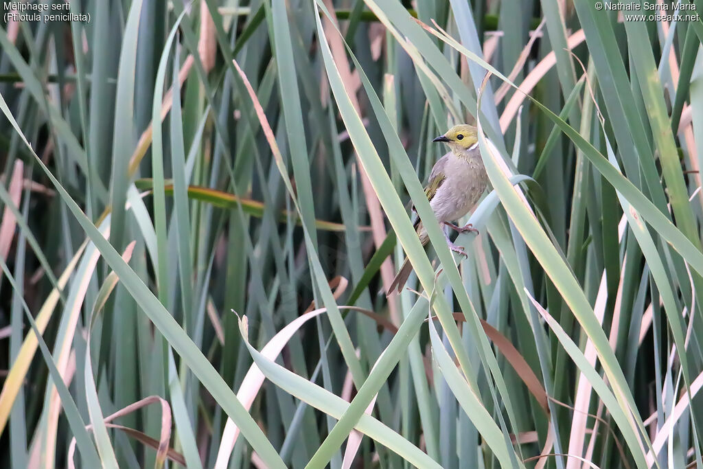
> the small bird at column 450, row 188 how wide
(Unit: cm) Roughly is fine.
4 cm
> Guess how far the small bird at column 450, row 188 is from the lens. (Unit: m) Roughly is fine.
0.73 m
